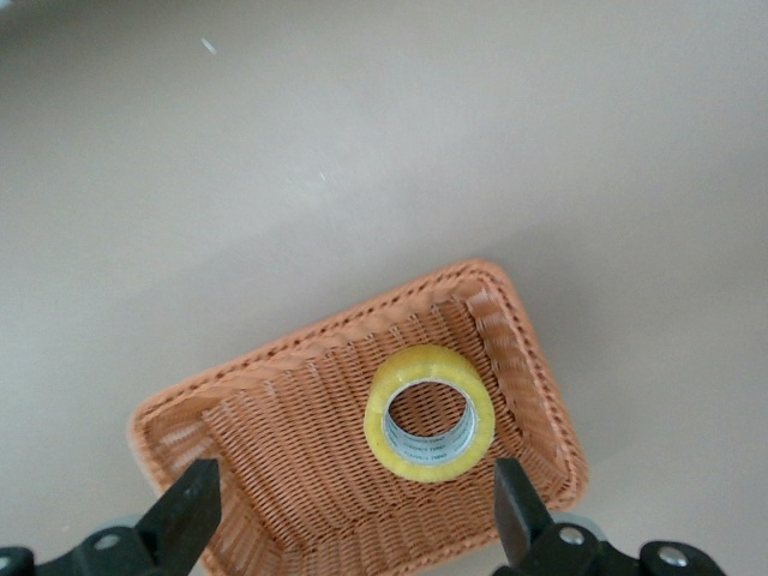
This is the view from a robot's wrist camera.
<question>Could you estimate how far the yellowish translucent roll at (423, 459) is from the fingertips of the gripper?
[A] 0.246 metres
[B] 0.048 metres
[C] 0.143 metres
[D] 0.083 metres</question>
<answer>A</answer>
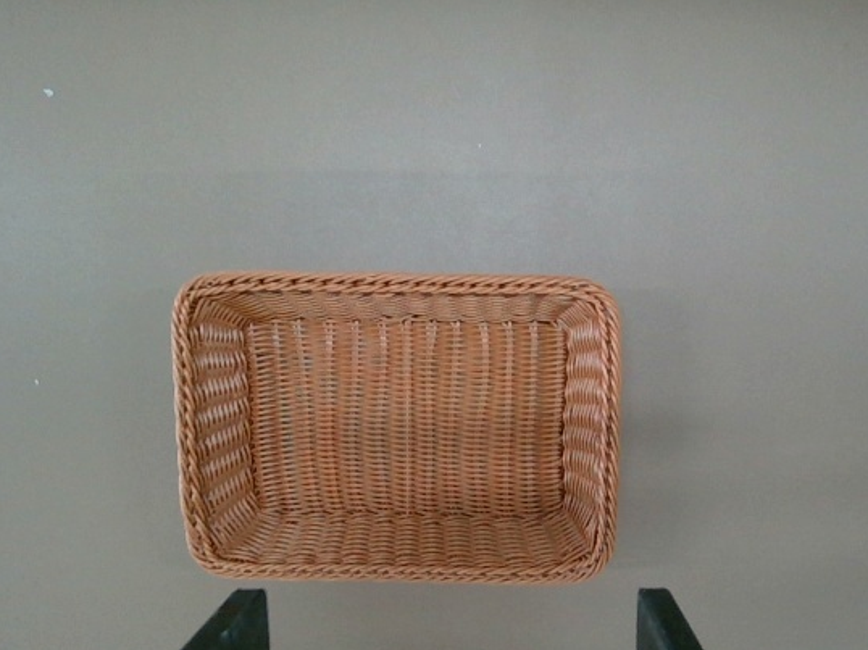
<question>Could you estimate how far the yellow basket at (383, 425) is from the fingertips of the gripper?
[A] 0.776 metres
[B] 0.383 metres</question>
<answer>B</answer>
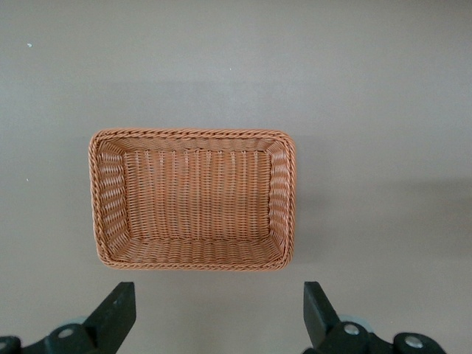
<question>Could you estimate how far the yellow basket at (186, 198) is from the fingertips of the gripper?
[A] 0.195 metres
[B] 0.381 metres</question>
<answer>B</answer>
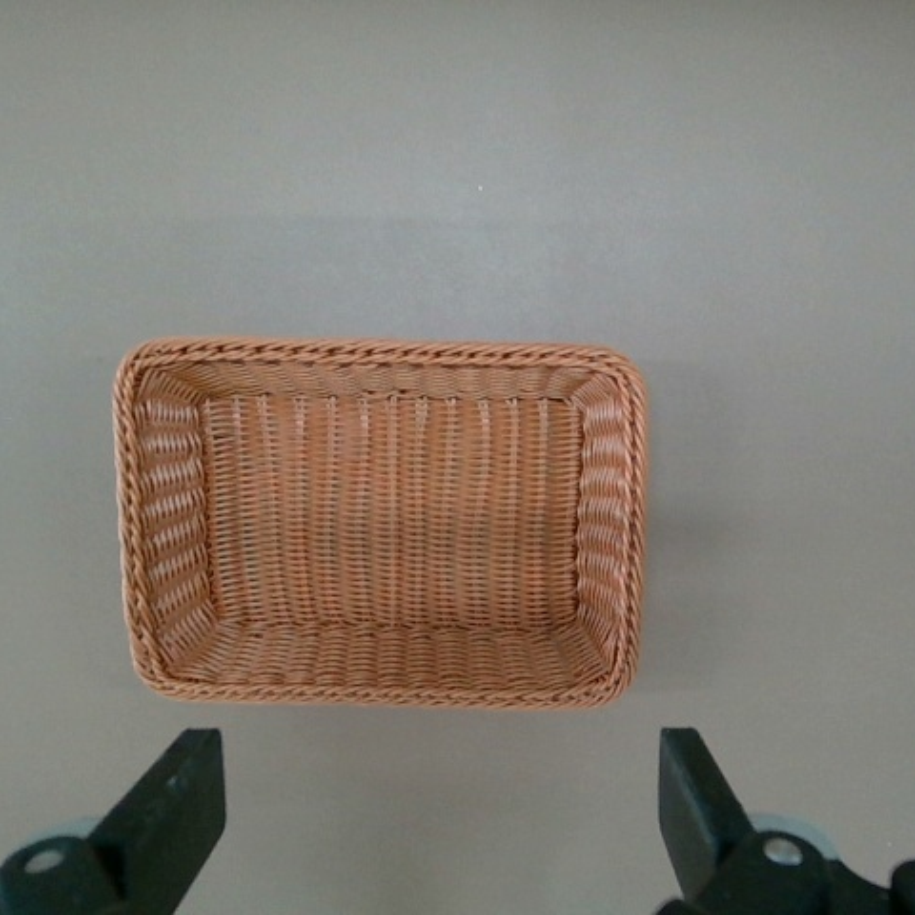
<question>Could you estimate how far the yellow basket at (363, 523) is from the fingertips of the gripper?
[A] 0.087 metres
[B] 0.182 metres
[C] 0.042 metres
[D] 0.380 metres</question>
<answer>D</answer>
